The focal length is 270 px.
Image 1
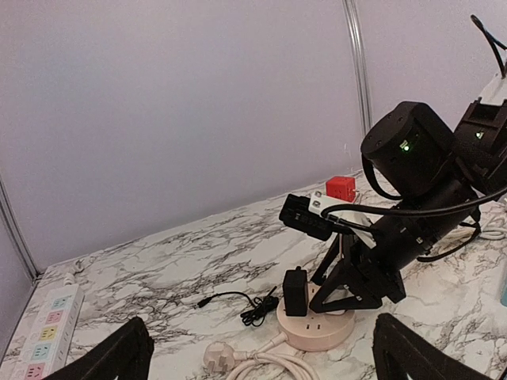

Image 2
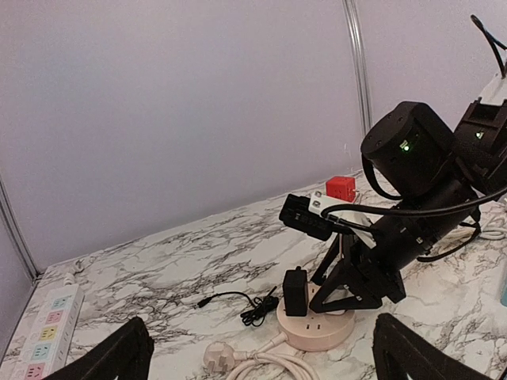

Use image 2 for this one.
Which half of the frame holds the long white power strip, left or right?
left

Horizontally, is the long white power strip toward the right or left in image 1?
left

